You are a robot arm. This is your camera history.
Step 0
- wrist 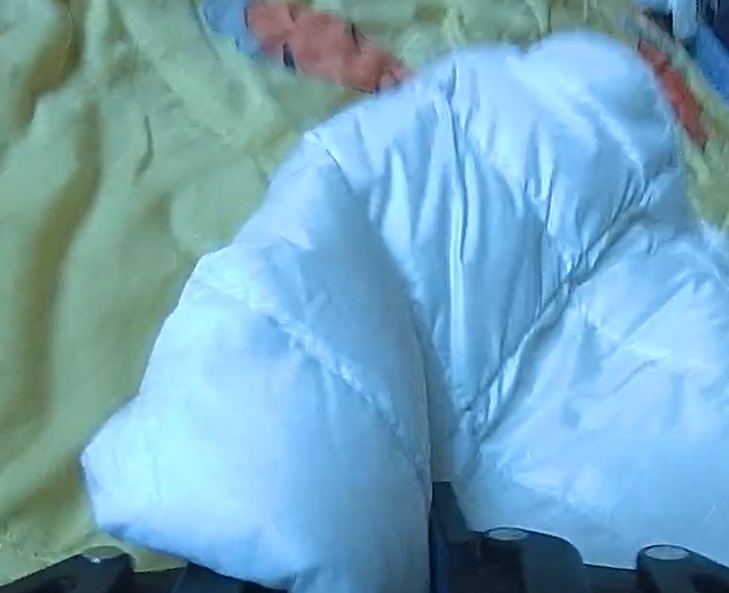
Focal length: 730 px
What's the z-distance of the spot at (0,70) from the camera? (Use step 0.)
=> about 164 millimeters
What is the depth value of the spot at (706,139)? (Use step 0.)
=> about 534 millimeters
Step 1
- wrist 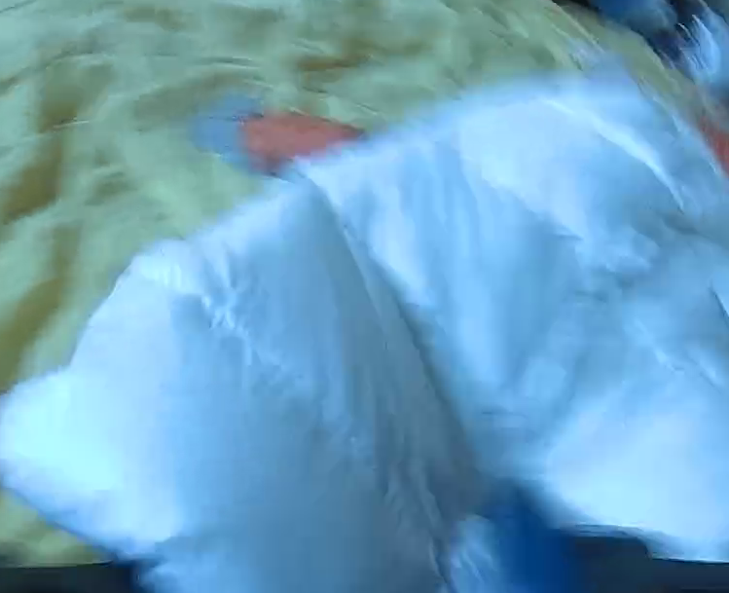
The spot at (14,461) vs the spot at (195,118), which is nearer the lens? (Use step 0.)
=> the spot at (14,461)
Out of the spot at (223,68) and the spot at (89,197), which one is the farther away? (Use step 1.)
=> the spot at (223,68)
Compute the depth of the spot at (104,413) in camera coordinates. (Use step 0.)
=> about 143 millimeters
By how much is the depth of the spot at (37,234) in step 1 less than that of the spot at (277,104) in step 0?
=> 39 millimeters
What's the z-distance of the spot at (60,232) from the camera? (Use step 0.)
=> about 156 millimeters
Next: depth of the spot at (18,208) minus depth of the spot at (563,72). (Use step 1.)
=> about -243 millimeters
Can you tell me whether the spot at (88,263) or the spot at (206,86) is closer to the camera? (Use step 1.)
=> the spot at (88,263)
